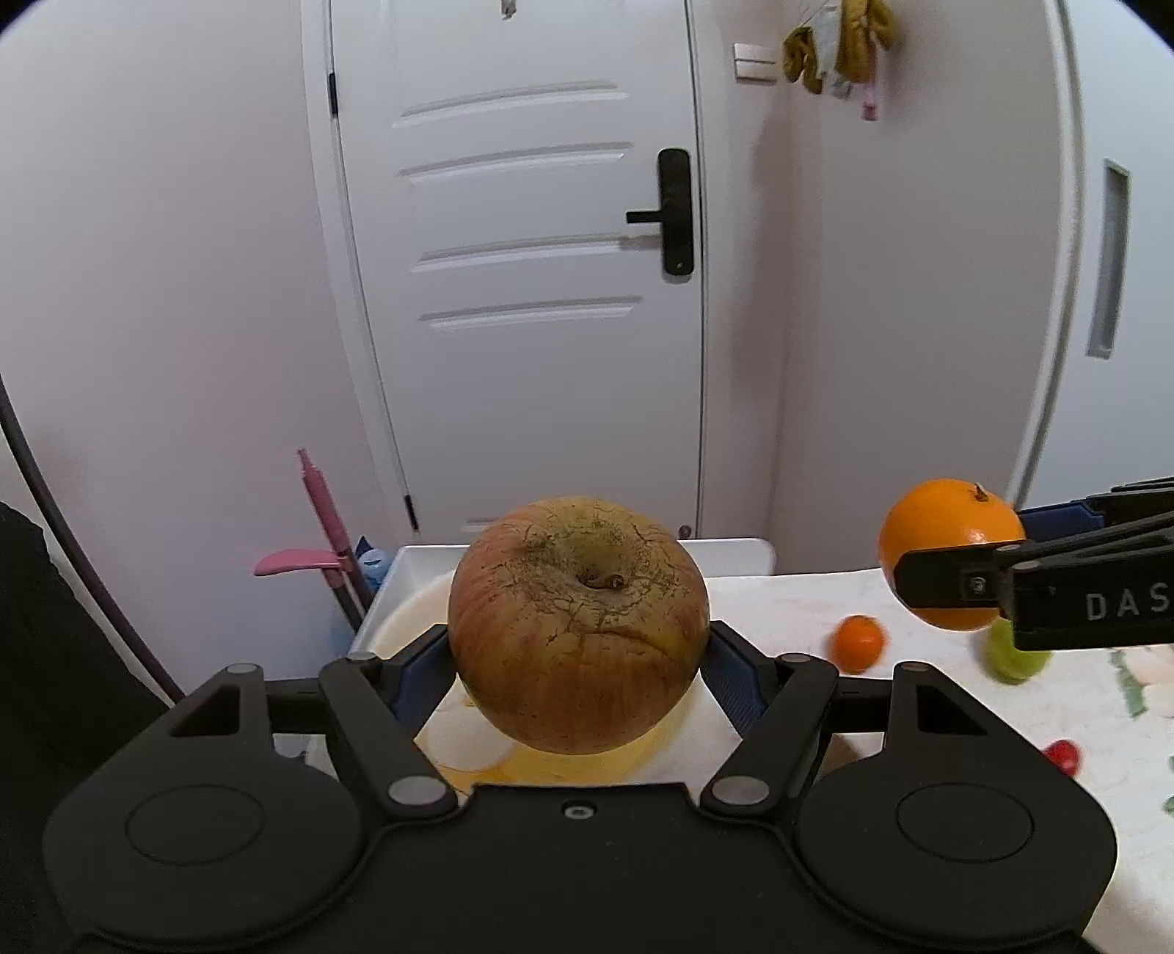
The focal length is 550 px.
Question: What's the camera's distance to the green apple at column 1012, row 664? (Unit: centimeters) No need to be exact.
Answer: 26 centimeters

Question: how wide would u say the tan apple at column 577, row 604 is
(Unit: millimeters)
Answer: 63 millimeters

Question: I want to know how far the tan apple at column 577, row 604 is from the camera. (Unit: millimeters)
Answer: 120 millimeters

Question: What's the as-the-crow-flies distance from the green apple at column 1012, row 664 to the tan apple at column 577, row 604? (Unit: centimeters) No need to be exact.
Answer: 33 centimeters

